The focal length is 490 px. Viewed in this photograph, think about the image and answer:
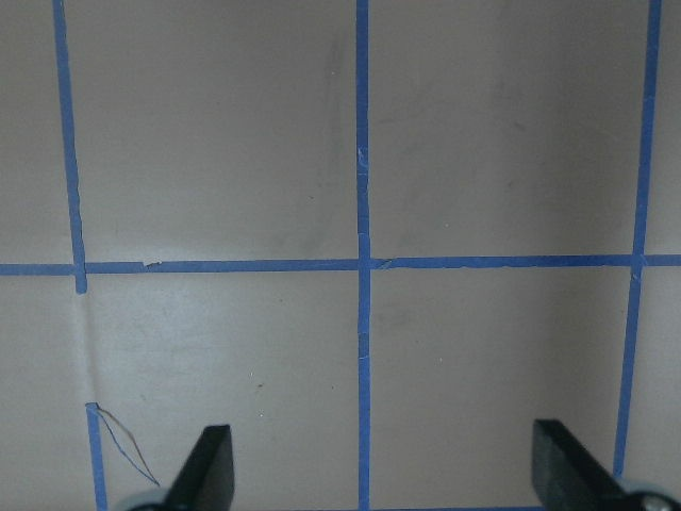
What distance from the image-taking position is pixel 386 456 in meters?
0.457

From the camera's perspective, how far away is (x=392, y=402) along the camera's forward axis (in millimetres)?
449

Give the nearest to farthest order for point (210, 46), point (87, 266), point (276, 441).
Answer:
point (210, 46), point (87, 266), point (276, 441)

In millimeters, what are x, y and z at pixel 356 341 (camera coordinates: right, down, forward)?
(13, 76, 439)

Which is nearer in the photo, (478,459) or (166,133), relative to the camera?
(166,133)

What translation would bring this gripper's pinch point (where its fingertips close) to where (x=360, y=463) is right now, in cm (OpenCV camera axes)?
(0.4, 13.5, 29.8)

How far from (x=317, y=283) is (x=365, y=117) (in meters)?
0.146

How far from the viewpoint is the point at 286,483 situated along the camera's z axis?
461 millimetres

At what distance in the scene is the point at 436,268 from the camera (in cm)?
42.9

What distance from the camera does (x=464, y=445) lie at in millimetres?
456

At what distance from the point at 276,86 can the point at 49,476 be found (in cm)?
41.1

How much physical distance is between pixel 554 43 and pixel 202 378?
413 millimetres

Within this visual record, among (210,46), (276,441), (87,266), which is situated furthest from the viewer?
(276,441)

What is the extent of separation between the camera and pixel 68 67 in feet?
1.315

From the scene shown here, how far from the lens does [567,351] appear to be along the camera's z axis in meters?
0.442

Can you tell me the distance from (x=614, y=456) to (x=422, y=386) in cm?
19.4

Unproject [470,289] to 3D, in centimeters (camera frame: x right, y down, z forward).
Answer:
(11.2, 2.9, 43.3)

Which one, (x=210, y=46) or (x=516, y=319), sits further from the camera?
(x=516, y=319)

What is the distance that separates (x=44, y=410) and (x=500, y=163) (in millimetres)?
460

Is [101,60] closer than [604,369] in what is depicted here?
Yes

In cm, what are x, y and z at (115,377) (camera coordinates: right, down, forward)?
(-20.4, 10.9, 44.4)

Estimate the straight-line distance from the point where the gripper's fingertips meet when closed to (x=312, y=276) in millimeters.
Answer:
275

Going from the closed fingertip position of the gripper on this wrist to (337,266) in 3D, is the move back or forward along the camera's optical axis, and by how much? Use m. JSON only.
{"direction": "forward", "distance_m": 0.269}

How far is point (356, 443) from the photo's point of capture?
455 mm

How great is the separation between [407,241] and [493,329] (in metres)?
0.111

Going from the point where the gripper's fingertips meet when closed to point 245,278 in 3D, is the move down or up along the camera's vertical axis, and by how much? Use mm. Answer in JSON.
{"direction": "up", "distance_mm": 38}

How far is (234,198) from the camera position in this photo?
1.373 feet
